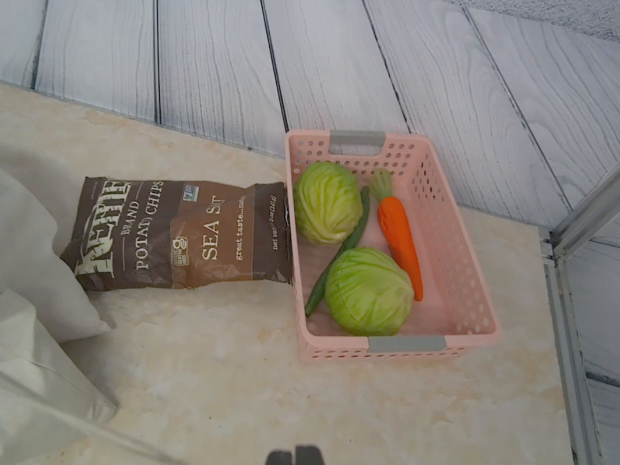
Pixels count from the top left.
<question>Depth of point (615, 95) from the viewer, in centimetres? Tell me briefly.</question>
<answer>The distance between the lens and point (615, 95) is 68.5 centimetres.</answer>
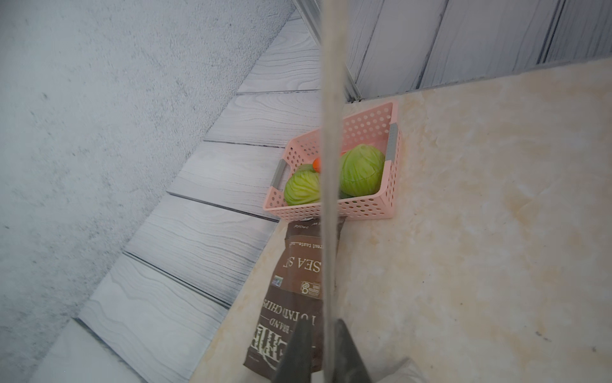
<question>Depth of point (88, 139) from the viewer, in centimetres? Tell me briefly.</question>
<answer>The distance between the lens and point (88, 139) is 48.9 centimetres.</answer>
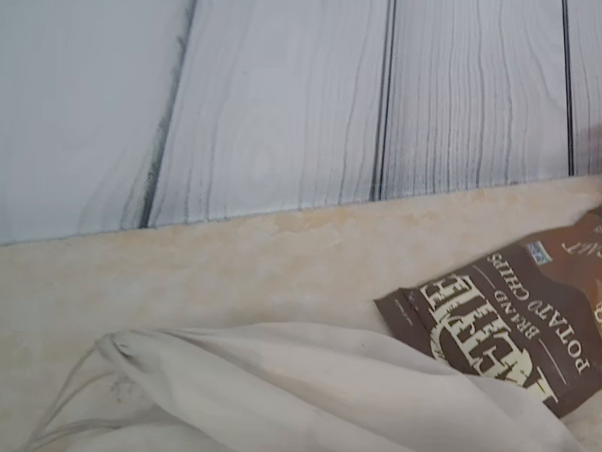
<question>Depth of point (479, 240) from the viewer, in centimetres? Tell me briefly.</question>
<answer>The distance between the lens and point (479, 240) is 44.4 centimetres.</answer>
